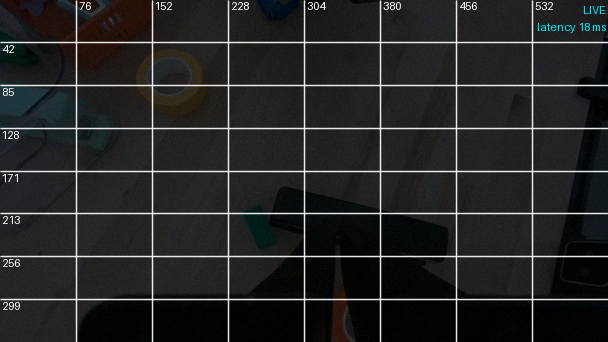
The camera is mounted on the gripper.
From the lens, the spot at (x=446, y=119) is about 14 inches away.
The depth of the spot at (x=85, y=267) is 11 inches.
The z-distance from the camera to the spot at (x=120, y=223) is 11 inches.
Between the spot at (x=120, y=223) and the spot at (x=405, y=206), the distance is 11 inches.
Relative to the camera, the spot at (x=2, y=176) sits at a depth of 11 inches.
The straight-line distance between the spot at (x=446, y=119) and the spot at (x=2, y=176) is 18 inches.
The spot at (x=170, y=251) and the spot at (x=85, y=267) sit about 3 inches from each other.
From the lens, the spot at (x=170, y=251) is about 11 inches away.
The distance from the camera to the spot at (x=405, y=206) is 12 inches.
